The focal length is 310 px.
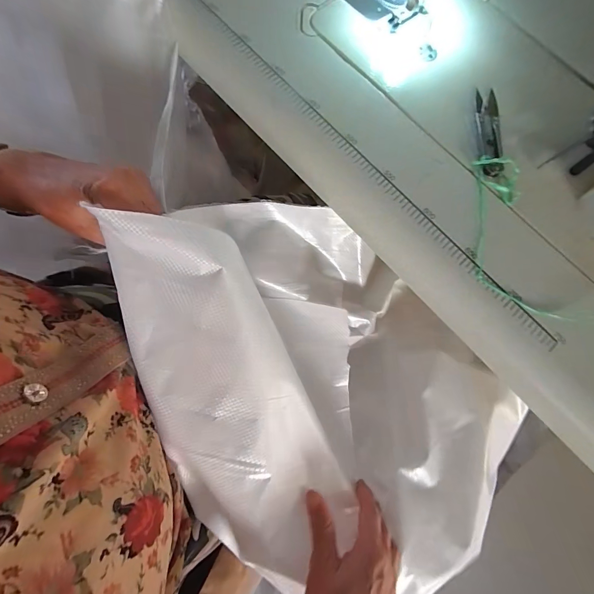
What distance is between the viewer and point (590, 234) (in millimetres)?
282

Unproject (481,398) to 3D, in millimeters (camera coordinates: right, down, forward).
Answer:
(185, 102, 313)

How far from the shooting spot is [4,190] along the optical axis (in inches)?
9.29

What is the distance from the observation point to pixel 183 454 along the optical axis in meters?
0.24

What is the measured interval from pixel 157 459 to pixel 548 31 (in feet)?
1.89

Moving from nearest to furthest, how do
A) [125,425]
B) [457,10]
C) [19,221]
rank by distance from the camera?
[125,425]
[457,10]
[19,221]

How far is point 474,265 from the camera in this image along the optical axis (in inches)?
10.57

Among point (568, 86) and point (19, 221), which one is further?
point (19, 221)

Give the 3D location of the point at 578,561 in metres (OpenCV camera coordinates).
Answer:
(0.335, 0.315, 0.373)

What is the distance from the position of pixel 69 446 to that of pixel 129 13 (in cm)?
40.1

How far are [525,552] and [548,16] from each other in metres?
0.63

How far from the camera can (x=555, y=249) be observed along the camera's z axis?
28.3 centimetres

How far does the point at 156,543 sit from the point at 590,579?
48.6 centimetres

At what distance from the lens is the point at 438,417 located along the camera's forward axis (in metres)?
0.32

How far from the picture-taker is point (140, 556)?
18.6cm

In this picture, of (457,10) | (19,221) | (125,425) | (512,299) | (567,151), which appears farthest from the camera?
(19,221)

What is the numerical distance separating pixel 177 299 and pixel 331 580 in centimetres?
24.5

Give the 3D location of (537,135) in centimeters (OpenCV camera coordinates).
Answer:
(23.2, -15.5, 30.1)

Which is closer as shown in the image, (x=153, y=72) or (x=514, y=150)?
(x=514, y=150)

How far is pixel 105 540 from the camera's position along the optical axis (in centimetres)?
17.3

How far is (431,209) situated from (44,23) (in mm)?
493

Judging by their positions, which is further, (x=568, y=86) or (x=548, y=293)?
(x=568, y=86)

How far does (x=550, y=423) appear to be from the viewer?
0.880 ft
